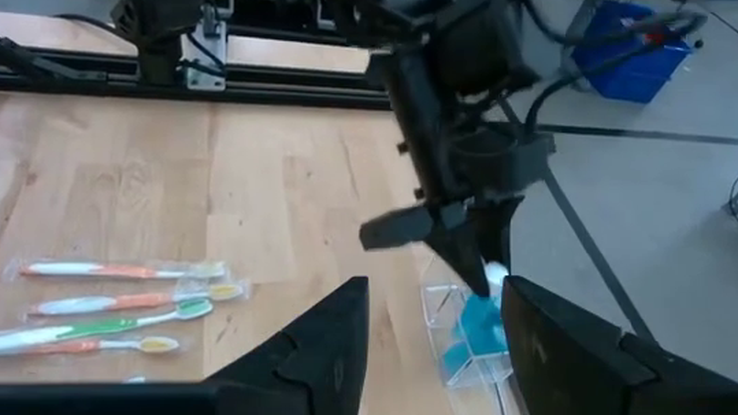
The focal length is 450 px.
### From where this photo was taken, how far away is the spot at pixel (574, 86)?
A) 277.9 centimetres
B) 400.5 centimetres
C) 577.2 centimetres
A

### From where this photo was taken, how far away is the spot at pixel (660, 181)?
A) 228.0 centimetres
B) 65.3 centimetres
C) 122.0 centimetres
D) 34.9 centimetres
A

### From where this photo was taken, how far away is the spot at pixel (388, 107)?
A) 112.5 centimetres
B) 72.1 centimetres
B

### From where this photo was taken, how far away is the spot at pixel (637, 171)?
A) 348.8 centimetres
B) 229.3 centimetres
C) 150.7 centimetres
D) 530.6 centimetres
B

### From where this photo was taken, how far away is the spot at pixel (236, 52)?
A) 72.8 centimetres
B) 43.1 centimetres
A

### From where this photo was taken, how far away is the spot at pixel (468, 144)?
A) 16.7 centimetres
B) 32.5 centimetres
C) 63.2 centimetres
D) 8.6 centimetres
B

